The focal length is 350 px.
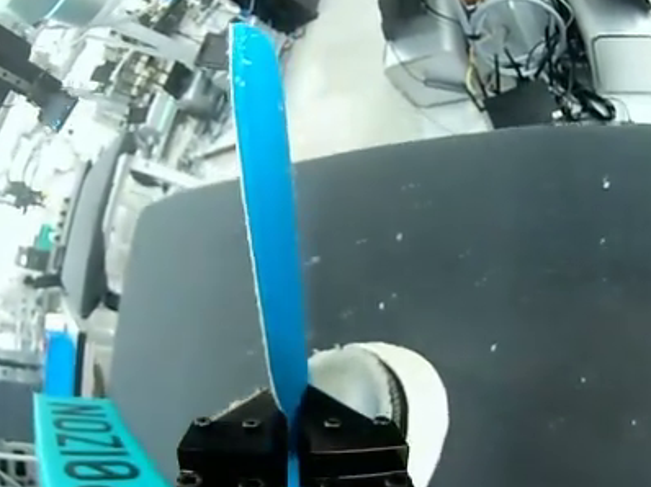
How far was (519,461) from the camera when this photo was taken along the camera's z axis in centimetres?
12.3

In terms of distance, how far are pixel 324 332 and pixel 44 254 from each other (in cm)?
472.1

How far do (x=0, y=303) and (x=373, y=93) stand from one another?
523.4cm

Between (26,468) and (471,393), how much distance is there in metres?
4.25

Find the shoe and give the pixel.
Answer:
(404, 394)

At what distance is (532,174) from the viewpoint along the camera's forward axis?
15.9 centimetres

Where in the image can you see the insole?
[269, 226]

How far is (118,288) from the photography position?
3.532 feet

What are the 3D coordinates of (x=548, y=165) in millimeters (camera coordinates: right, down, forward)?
(119, -43, 153)

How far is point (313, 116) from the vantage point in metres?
1.49

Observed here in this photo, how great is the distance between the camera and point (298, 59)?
5.596 ft

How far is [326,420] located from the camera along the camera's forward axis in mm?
83

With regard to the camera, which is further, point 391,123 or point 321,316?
point 391,123

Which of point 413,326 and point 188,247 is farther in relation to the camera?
point 188,247

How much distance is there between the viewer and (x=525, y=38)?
0.69m

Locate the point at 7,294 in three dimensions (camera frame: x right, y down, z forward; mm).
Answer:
(-4393, 639, 3239)

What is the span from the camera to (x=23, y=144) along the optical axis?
1.47 metres

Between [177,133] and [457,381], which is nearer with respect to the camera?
[457,381]

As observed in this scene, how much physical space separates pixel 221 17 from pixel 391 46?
1591 millimetres
